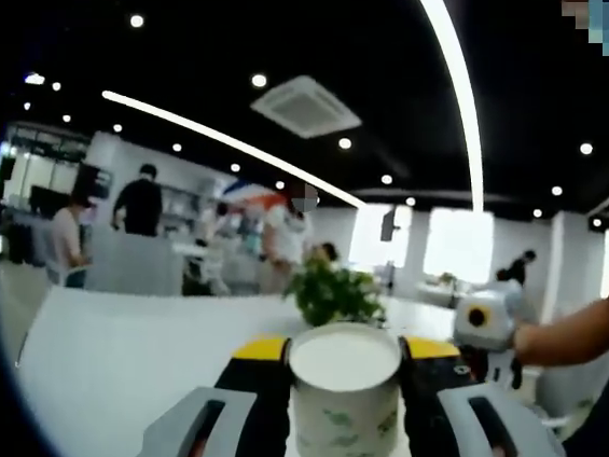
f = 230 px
Distance of the point at column 336, row 231 from the lens? Report lengths in meters. Just the number.
Answer: 6.79
Check the photo: how much farther is the point at column 354, row 220 than the point at column 455, row 102? Report lengths in meters. Just the number.
Answer: 4.67
Tell me the distance from the viewpoint to the point at column 489, row 303. Report lengths in meters. Just the number.
Answer: 0.18
I want to know how far the point at column 268, row 183 is from the camera. Report lengths in meters. Just the number.
Answer: 6.23
